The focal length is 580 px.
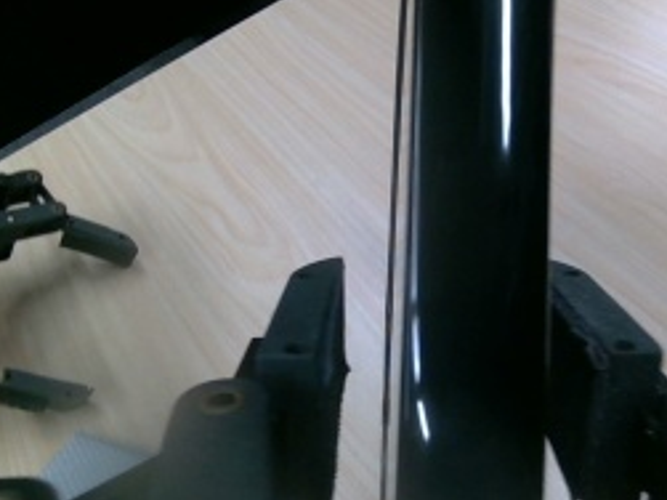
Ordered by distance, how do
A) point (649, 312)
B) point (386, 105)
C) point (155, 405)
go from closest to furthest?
1. point (649, 312)
2. point (155, 405)
3. point (386, 105)

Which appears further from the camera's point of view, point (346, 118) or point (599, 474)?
point (346, 118)

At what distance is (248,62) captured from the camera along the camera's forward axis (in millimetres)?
450

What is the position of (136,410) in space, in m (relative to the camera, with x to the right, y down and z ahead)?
(-0.098, 0.081, 0.297)

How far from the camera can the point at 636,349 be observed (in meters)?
0.073

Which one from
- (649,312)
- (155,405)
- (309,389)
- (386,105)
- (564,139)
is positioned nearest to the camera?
(309,389)

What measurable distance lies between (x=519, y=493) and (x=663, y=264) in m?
0.246

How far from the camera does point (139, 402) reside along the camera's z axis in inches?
11.80

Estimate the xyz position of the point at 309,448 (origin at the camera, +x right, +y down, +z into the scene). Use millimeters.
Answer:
(-3, 26, 76)

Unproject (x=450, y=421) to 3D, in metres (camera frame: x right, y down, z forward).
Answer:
(0.016, 0.023, 0.075)

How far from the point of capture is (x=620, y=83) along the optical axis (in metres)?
0.350

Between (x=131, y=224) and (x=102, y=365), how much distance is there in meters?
0.097

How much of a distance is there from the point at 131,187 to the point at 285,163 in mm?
106

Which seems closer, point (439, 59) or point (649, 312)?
point (439, 59)

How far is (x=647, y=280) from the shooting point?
0.891ft

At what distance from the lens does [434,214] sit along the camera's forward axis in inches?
3.01

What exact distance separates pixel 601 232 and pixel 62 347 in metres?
0.300

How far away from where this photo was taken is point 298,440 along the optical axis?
7.6 centimetres

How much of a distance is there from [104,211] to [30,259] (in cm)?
5.3

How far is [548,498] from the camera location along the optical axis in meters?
0.228

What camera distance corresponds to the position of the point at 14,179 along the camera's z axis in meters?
0.324

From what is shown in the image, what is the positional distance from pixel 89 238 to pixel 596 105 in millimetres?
307
